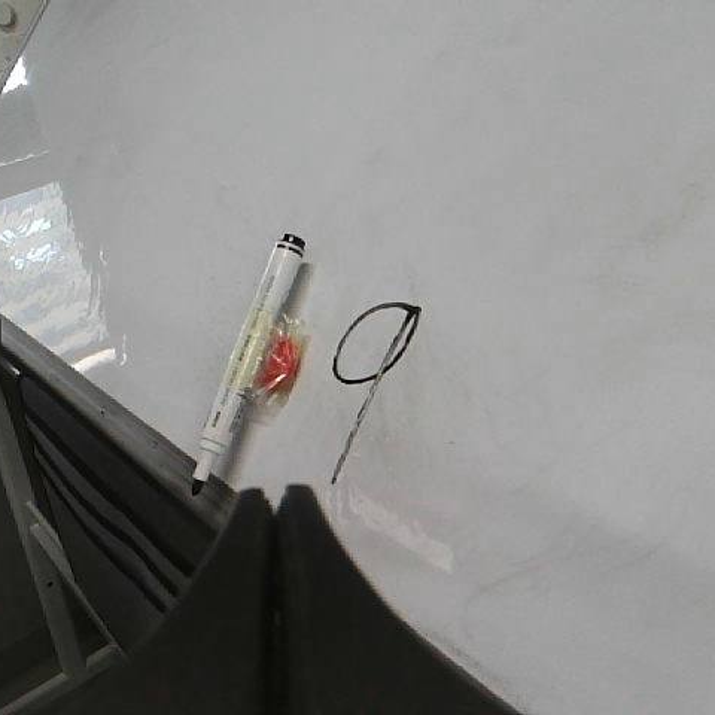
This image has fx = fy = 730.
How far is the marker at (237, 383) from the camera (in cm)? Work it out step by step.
Physical size ≈ 14.1 cm
Edges: (196, 493), (293, 235)
Apparent size = √((293 - 196)² + (493 - 235)²) = 276 px
Distance = focal length × physical size / apparent size = 730 × 14.1 / 276 = 37.3 cm
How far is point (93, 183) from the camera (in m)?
0.611
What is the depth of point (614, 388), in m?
0.256
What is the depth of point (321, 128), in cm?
42.0
